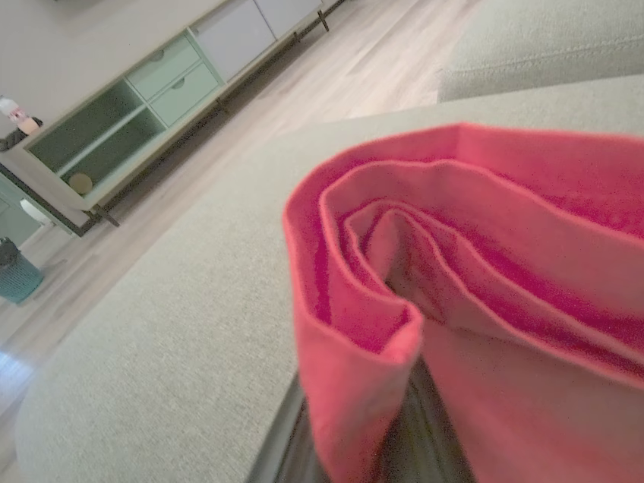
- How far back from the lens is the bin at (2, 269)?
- 1748 mm.
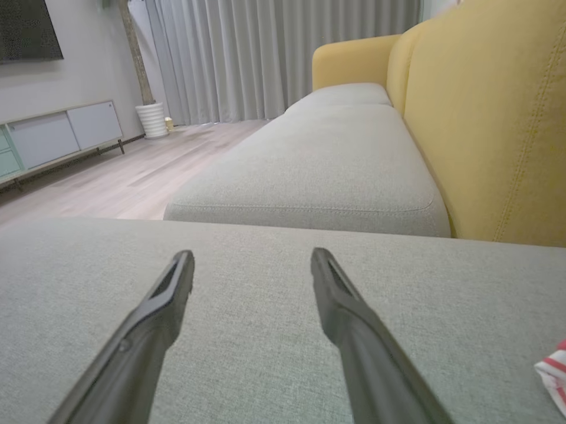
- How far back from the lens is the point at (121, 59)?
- 3064 mm.
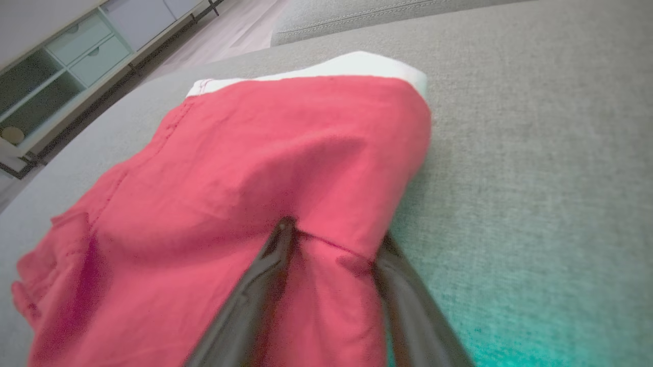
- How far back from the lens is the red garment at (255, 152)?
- 98 mm.
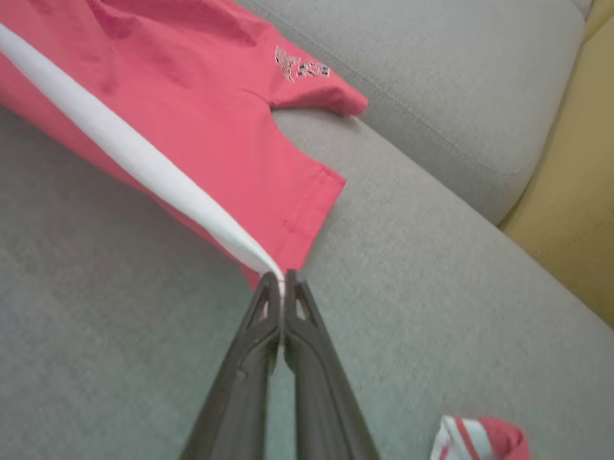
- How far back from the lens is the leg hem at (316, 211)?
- 198 mm.
